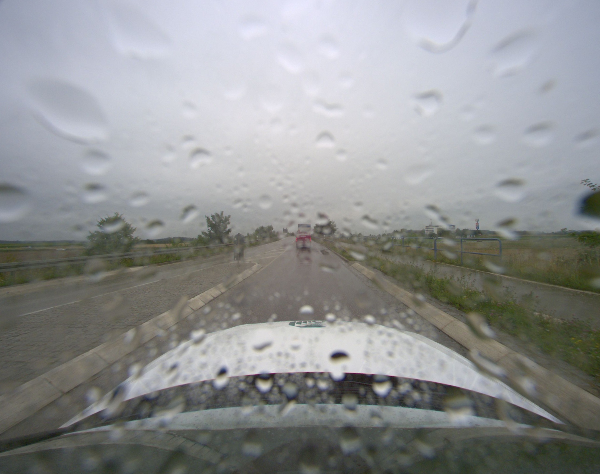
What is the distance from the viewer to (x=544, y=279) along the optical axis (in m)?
6.12

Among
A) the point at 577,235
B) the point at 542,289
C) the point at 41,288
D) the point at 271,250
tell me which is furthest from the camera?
the point at 271,250

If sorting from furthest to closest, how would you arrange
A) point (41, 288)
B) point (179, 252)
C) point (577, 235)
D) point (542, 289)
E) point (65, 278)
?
point (179, 252), point (65, 278), point (41, 288), point (577, 235), point (542, 289)

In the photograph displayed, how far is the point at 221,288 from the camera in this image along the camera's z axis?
639 cm

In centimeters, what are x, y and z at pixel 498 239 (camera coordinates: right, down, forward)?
(680, 14, 784)

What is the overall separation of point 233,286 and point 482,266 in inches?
361

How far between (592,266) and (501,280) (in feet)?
6.31

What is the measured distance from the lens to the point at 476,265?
8.88 m

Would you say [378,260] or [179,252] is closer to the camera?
[378,260]

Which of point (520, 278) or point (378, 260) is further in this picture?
point (378, 260)

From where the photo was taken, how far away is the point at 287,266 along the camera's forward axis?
11.7 meters

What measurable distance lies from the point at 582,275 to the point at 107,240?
25043 millimetres

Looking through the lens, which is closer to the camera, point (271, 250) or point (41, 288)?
point (41, 288)

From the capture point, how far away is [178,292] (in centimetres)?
553

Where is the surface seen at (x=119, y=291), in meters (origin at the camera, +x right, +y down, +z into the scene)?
(-4.91, 1.46, 5.96)

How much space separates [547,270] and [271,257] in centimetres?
1414

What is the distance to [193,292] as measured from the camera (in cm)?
559

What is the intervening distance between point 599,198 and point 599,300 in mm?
4090

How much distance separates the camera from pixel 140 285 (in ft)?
21.9

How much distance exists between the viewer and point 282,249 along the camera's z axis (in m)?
25.7

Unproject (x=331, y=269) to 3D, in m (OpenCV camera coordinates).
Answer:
(1.24, 1.54, 10.35)

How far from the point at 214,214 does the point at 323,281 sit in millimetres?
28854

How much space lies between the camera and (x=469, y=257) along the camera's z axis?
35.5 ft
